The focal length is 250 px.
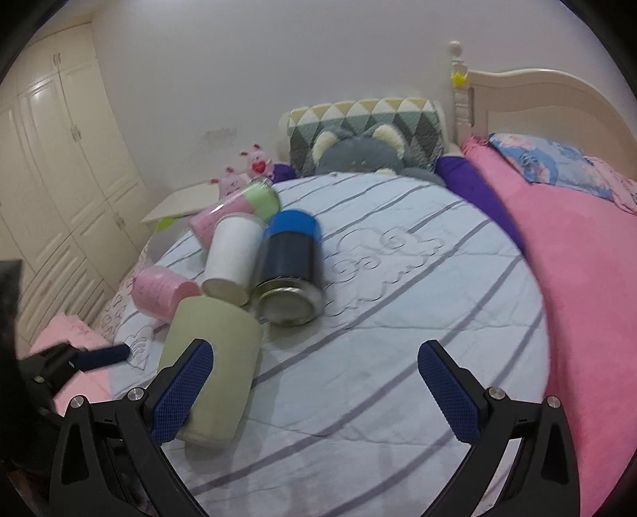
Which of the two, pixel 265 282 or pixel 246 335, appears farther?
pixel 265 282

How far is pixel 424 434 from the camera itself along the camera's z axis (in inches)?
5.03

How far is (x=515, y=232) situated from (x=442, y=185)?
0.315 meters

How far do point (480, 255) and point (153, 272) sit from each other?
0.370 meters

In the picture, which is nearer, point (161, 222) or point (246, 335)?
point (246, 335)

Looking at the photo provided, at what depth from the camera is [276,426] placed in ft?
0.518

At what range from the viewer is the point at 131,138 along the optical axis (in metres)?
1.273

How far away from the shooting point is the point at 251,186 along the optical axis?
33.9cm

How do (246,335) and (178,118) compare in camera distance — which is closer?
(246,335)

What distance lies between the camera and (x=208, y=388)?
0.134 m

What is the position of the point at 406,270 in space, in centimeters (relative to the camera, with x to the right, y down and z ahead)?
(9.5, -0.2, 24.2)

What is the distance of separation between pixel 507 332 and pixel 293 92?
124.5cm

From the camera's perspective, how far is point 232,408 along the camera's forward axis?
143mm

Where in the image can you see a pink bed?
(577, 259)

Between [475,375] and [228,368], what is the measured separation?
0.181 m

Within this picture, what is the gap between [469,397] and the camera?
6.4 centimetres

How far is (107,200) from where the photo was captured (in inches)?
50.60

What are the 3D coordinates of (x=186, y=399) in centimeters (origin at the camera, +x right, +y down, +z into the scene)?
(-5.1, 5.0, 7.9)
